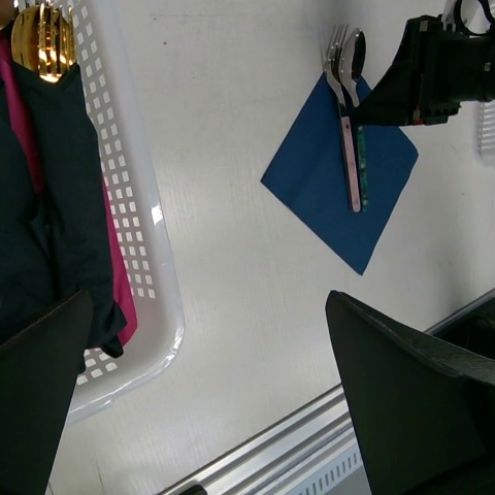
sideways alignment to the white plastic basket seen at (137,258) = 5.0 cm left
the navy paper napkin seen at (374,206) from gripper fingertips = 44.0 cm
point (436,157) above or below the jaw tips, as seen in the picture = above
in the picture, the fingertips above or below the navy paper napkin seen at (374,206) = below
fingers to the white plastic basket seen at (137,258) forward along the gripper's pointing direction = 9.5 cm
